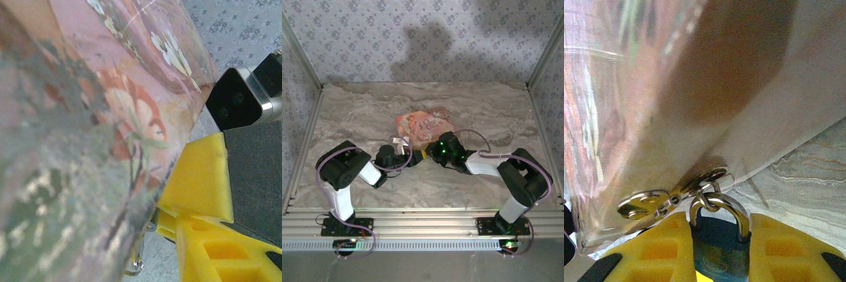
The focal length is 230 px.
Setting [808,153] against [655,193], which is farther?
[808,153]

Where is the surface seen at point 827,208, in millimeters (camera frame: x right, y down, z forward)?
(60, 33, 108)

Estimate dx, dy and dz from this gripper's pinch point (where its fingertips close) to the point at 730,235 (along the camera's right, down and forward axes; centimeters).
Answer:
(0.3, 0.0, -0.7)

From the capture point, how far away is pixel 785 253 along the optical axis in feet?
0.232

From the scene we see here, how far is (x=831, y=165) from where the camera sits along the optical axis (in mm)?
103

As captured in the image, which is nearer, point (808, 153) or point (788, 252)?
point (788, 252)

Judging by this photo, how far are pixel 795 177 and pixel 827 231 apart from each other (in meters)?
0.030

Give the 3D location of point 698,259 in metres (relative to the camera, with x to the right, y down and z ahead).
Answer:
(-0.002, 0.046, 0.089)

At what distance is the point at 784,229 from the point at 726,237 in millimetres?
22

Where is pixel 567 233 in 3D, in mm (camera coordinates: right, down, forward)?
(-88, 59, 151)

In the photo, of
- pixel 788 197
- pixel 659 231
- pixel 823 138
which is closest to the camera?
pixel 659 231

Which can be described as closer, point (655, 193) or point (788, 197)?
point (655, 193)

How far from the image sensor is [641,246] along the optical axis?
0.072 meters

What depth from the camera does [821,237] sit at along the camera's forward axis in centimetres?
11.3

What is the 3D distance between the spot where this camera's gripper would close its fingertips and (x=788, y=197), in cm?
5.2

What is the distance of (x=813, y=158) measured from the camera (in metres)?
0.110

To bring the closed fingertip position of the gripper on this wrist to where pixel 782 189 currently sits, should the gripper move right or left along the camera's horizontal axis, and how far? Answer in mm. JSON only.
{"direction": "right", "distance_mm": 38}

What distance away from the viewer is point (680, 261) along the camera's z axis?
0.064 metres

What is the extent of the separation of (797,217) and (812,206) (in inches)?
0.51

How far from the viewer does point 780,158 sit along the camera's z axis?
0.406 feet

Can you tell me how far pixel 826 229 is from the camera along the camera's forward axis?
0.110m

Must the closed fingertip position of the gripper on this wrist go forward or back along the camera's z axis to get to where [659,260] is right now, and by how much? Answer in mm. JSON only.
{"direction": "back", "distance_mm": 31}

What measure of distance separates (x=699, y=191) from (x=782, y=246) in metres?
0.038

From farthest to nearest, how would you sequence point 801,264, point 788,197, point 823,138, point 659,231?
point 788,197, point 823,138, point 659,231, point 801,264

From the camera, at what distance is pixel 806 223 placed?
11.9 cm

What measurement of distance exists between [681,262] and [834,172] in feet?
0.259

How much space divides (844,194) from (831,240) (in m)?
0.027
